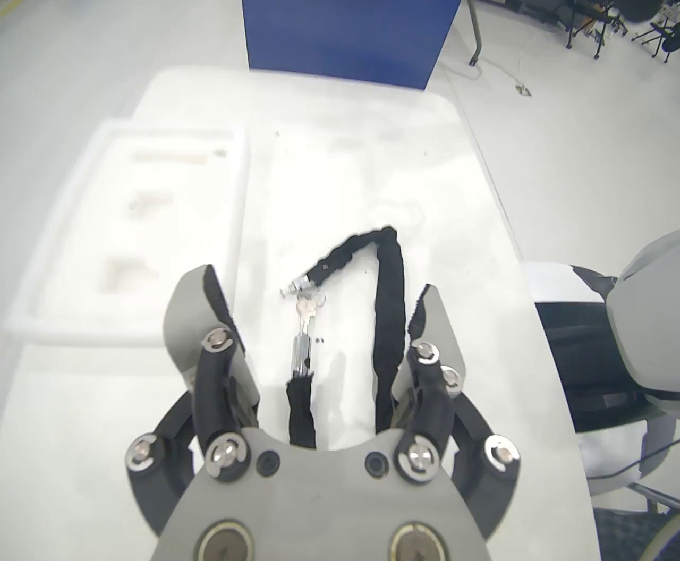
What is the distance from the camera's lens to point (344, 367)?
266 millimetres

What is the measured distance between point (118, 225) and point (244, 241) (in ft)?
0.449

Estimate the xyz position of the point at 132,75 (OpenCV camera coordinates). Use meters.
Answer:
(-1.149, -1.251, 1.391)

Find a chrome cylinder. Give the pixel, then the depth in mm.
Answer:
(301, 354), 261 mm

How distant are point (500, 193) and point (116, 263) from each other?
1666 mm

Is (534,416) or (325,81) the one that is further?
(325,81)

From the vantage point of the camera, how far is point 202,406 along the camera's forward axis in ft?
0.229

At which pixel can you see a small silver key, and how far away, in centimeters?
(305, 313), 28.7 centimeters

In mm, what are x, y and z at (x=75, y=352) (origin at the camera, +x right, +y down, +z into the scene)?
(-248, 66, 236)

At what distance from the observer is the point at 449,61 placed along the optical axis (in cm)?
188.9

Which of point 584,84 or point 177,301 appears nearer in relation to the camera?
point 177,301

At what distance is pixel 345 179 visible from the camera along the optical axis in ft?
1.265

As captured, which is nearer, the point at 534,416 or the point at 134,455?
the point at 134,455

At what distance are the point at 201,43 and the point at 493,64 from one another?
7.503 ft

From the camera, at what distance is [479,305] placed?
0.318 meters

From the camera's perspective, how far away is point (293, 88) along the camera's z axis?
47.5cm

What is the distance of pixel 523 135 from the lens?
159.5cm

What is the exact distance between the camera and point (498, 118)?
1639 millimetres

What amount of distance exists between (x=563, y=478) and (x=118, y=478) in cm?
43.2
